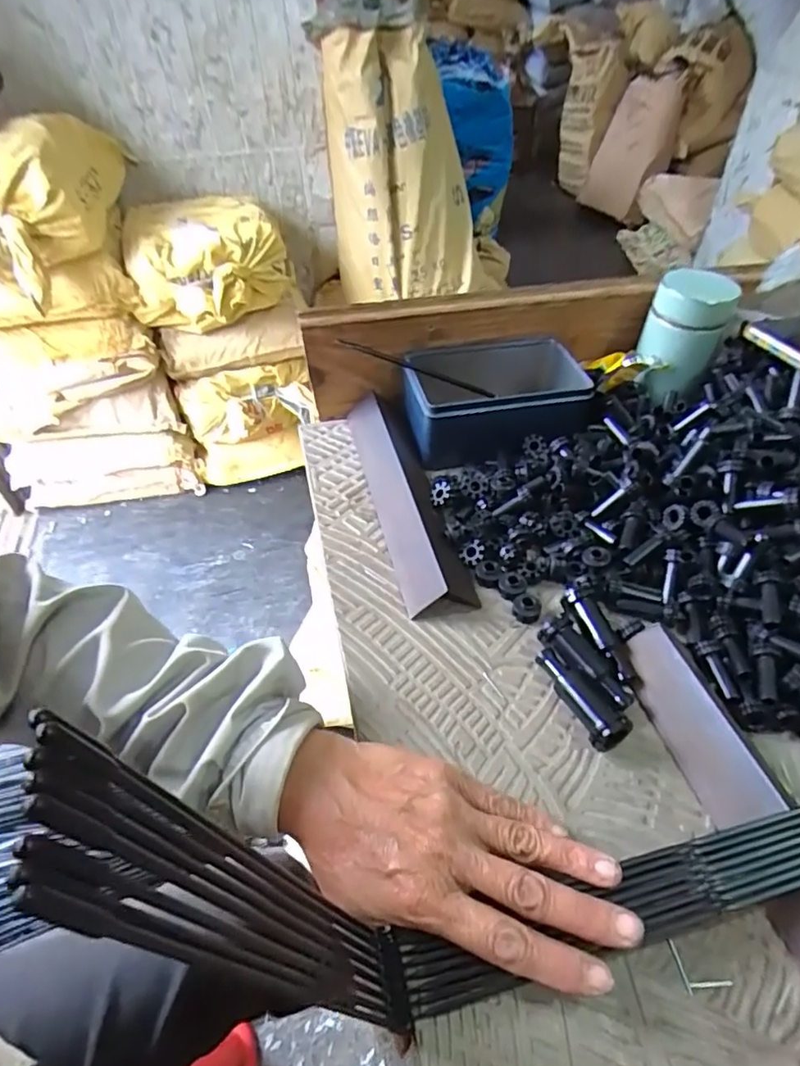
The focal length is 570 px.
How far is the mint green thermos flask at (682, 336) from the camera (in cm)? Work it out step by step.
Edge pixels: (706, 270), (658, 402)
True span ~ 12.3 cm
Span in the image = sqrt((706 - 658)**2 + (402 - 270)**2) = 140 px
Depth = focal length * true span / span in the image = 570 * 12.3 / 140 = 50.1 cm
